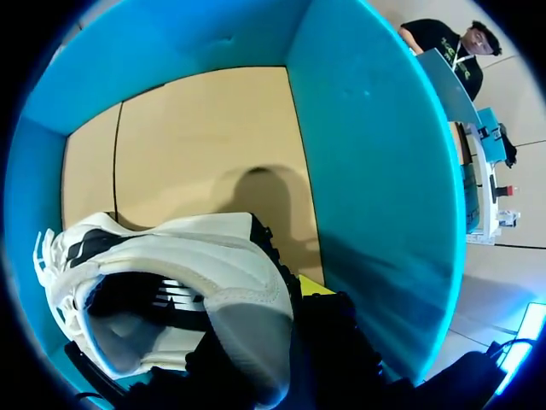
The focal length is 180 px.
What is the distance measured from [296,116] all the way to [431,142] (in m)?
0.147

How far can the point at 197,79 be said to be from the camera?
0.472 ft

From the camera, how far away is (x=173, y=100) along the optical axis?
139mm

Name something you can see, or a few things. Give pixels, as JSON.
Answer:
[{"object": "white shoe", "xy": [171, 283]}]

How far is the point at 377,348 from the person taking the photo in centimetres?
8.6

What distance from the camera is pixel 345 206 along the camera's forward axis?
118mm

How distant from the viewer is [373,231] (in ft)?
0.302

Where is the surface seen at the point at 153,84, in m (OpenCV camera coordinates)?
(-0.152, -0.145, 0.127)

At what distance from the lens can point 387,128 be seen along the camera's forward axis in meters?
0.067

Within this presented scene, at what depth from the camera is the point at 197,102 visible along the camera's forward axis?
146mm

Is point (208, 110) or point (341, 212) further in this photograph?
point (208, 110)

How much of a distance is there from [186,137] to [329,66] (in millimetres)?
140

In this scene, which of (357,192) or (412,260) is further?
(357,192)

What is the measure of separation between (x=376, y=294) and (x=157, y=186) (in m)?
0.199

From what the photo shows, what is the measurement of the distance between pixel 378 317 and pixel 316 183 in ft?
0.388

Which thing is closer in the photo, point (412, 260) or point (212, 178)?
point (412, 260)

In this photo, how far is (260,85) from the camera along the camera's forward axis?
160 mm

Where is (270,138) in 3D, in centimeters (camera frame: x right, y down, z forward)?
(-1.4, -6.8, 16.3)
